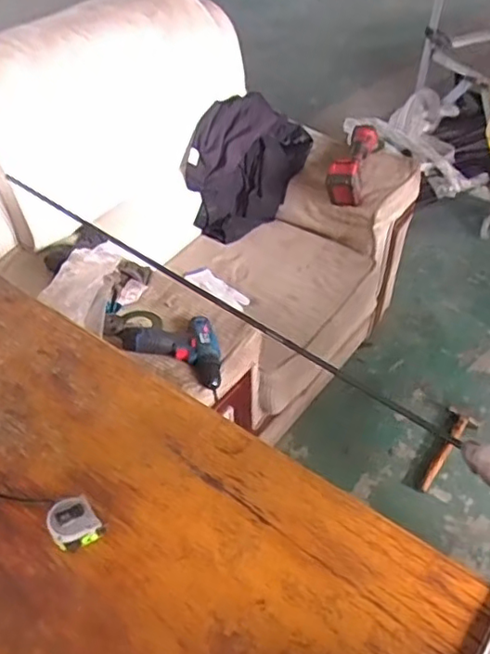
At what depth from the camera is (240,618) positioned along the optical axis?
65.6 cm

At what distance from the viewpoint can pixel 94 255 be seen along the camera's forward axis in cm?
125.2

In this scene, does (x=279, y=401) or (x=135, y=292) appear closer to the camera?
(x=135, y=292)

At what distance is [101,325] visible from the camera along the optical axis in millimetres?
1284

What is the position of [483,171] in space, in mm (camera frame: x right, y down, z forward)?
(888, -581, 2273)

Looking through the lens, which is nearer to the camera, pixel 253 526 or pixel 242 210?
pixel 253 526

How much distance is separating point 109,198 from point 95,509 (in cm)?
114.8

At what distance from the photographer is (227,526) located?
0.731 m

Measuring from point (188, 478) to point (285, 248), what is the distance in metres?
1.073

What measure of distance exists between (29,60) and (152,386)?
0.940 metres

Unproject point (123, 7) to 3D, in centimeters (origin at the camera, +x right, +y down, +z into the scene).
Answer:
(-32.6, -85.8, 164.1)

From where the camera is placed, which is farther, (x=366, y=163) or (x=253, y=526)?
(x=366, y=163)

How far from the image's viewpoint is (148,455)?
0.807m

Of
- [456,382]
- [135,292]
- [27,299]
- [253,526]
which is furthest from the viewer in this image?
[456,382]

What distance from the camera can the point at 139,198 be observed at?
1738mm

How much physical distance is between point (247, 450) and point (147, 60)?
1.282 metres

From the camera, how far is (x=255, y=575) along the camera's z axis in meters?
0.690

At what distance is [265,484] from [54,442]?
30.1 centimetres

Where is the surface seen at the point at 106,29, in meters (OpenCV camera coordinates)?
(-0.361, -0.774, 1.584)

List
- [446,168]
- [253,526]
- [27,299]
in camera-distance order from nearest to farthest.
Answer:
[253,526] < [27,299] < [446,168]

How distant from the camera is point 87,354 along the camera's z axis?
0.935 m

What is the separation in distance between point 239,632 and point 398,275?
1.638 metres

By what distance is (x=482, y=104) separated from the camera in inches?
91.72
